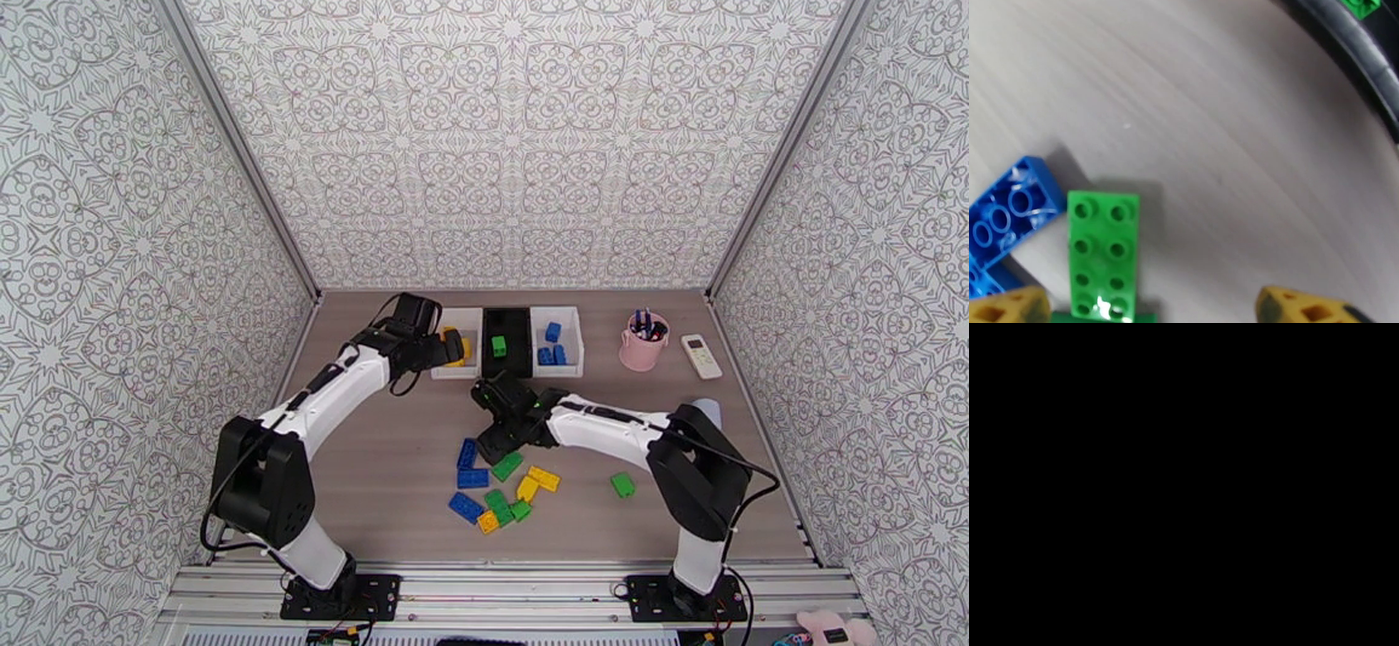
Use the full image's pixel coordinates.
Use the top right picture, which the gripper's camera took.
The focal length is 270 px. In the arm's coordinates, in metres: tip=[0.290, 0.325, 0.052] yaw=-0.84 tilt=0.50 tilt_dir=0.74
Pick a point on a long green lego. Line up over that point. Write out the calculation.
Long green lego: at (1102, 254)
Where the gripper would land: (1160, 270)
Offset right in the picture ≈ -0.026 m
Offset up in the picture ≈ 0.015 m
Picture right, in the arm's axes = (cos(yaw), sin(yaw)) = (cos(-0.84), sin(-0.84)) = (0.667, -0.745)
Picture up, in the arm's axes = (-sin(yaw), cos(yaw)) = (0.745, 0.667)
Move = offset right · picture right + offset up · picture up = -0.026 · (0.667, -0.745) + 0.015 · (0.745, 0.667) = (-0.006, 0.029) m
Goal = tip + move = (0.290, 0.325) + (-0.006, 0.029) = (0.284, 0.354) m
Distance to move = √((-0.006)² + 0.029²) = 0.030 m
Already lined up (within 0.02 m)? 0.030 ≥ 0.02, so no
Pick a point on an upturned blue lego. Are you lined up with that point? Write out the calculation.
Upturned blue lego: at (1010, 211)
Where the gripper would land: (1160, 270)
Offset right in the picture ≈ -0.073 m
Offset up in the picture ≈ 0.032 m
Picture right, in the arm's axes = (cos(yaw), sin(yaw)) = (cos(-0.84), sin(-0.84)) = (0.667, -0.745)
Picture up, in the arm's axes = (-sin(yaw), cos(yaw)) = (0.745, 0.667)
Move = offset right · picture right + offset up · picture up = -0.073 · (0.667, -0.745) + 0.032 · (0.745, 0.667) = (-0.025, 0.076) m
Goal = tip + move = (0.290, 0.325) + (-0.025, 0.076) = (0.265, 0.401) m
Distance to move = √((-0.025)² + 0.076²) = 0.080 m
Lined up (within 0.02 m)? 0.080 ≥ 0.02, so no
